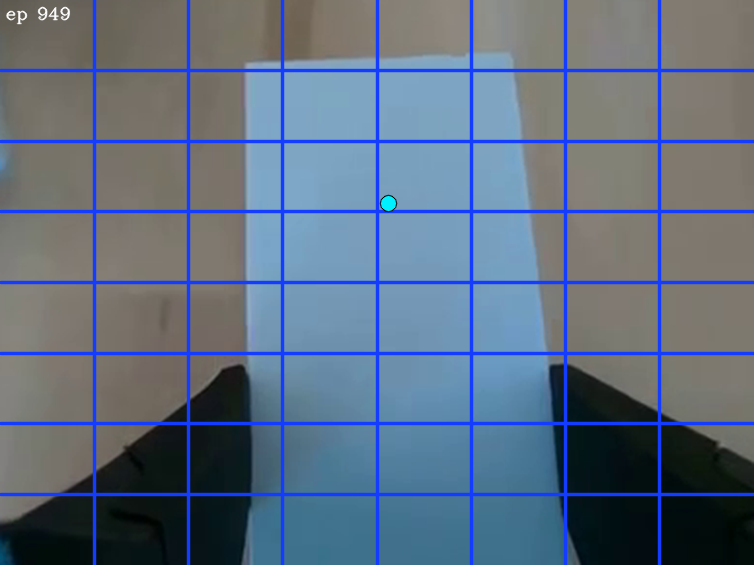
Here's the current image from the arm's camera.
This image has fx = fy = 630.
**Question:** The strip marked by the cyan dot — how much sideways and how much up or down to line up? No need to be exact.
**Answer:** Left by 0 cm and up by 3 cm.

